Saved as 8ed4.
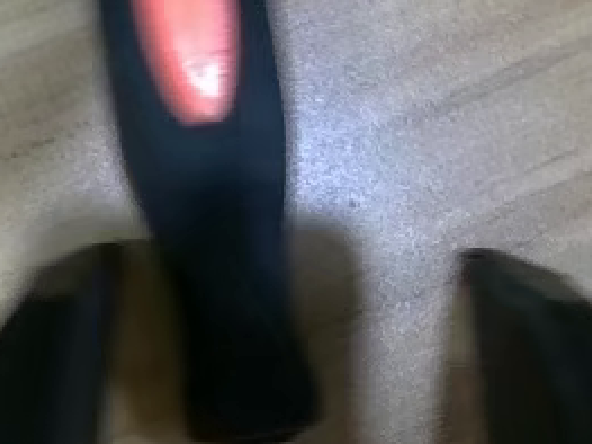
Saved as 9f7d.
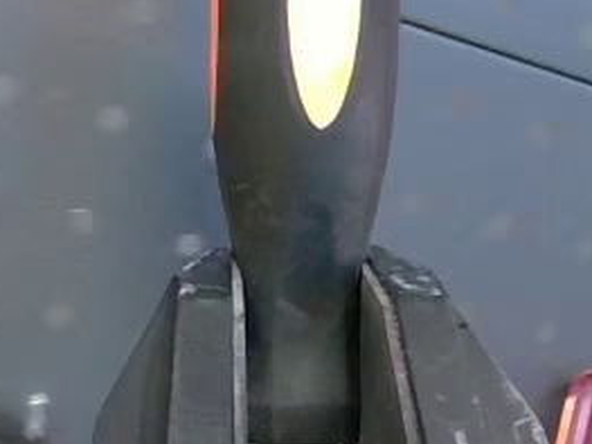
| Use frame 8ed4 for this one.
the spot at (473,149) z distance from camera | 12.8 centimetres |
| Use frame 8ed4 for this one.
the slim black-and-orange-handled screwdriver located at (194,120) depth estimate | 10.6 centimetres |
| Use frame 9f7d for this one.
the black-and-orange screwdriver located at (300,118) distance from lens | 11.0 centimetres |
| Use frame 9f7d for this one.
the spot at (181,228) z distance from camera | 20.2 centimetres |
